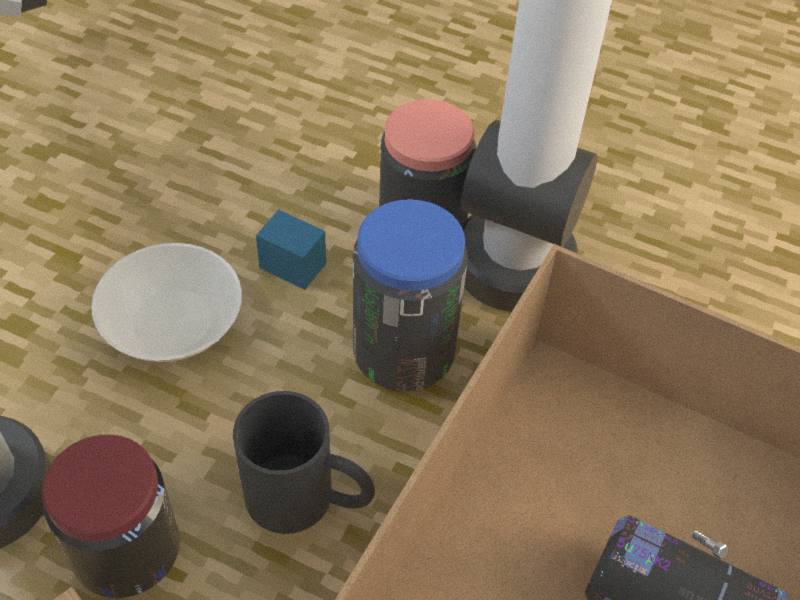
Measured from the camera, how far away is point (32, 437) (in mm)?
776

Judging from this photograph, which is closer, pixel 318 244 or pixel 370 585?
pixel 370 585

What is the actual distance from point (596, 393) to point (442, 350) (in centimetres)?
13.8

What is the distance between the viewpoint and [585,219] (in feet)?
3.202

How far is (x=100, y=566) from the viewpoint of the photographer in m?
0.690

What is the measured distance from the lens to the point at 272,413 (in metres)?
0.757

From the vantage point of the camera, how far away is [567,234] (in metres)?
0.846

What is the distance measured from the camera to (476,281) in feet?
2.927

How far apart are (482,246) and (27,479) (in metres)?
0.412

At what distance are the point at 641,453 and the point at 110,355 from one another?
43.9 cm

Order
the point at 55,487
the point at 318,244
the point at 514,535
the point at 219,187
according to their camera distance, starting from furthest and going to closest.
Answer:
the point at 219,187, the point at 318,244, the point at 514,535, the point at 55,487

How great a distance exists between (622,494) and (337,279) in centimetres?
30.6

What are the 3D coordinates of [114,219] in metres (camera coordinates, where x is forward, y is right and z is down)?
(0.956, -0.262, -0.074)

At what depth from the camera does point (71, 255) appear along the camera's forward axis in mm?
928

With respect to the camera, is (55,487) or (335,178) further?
(335,178)

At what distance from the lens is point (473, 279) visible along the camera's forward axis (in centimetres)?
89.4

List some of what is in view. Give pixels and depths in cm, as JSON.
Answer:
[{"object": "block", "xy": [291, 249], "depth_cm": 88.3}, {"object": "bowl", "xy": [166, 302], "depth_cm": 89.5}]

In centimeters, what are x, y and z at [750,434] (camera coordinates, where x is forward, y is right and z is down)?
(83.3, 28.0, 10.7)
